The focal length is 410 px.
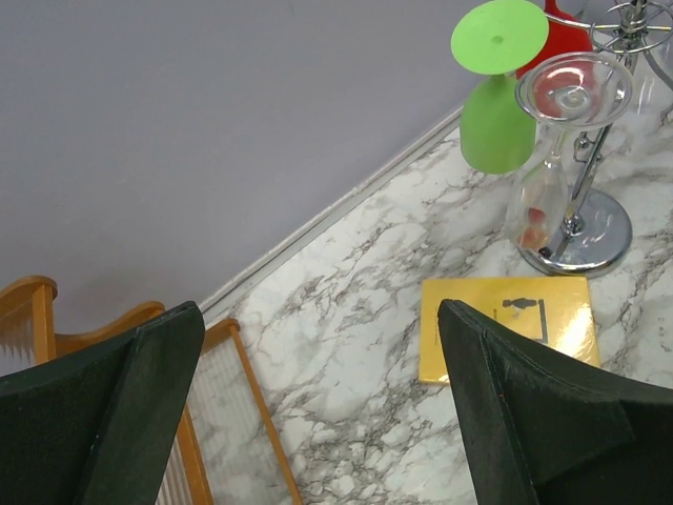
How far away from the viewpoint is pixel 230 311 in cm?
71.0

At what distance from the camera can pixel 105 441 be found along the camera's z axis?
0.284ft

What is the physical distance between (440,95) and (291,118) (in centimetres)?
29.2

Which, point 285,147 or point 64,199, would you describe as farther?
point 285,147

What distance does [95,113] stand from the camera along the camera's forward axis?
0.45m

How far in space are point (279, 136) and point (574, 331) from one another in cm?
47.5

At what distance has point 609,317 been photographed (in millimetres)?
521

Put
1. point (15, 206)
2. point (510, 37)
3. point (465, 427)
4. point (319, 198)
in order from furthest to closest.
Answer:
point (319, 198), point (15, 206), point (510, 37), point (465, 427)

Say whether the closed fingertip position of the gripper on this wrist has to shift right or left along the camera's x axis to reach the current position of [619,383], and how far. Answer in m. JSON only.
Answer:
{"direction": "right", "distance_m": 0.058}

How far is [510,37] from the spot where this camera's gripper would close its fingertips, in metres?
0.31

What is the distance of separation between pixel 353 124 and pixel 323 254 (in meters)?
0.22

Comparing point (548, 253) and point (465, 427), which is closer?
point (465, 427)

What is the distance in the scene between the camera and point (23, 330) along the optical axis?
0.45 metres

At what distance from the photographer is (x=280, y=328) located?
2.175ft

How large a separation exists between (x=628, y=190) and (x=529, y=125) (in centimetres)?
28.7

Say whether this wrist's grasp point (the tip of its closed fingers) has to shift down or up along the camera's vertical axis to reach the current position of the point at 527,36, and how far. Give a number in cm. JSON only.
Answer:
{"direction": "up", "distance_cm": 19.7}

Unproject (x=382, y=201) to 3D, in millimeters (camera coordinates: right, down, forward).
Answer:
(73, -98, 716)

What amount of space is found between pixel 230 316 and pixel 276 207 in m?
0.20

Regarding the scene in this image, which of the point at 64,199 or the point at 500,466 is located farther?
the point at 64,199

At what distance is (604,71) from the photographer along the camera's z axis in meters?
0.29

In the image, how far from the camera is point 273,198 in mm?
670

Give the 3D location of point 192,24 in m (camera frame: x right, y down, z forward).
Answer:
(-0.160, -0.253, 0.444)

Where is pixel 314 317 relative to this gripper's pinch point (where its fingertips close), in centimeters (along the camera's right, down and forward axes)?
(-3.3, 7.5, 50.5)

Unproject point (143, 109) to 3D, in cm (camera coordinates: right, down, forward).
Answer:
(-22.7, -17.1, 47.3)

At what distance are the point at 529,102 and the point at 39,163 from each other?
493mm

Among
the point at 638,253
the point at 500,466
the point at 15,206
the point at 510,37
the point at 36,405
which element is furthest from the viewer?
the point at 638,253

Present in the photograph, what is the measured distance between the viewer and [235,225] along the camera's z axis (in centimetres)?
66.2
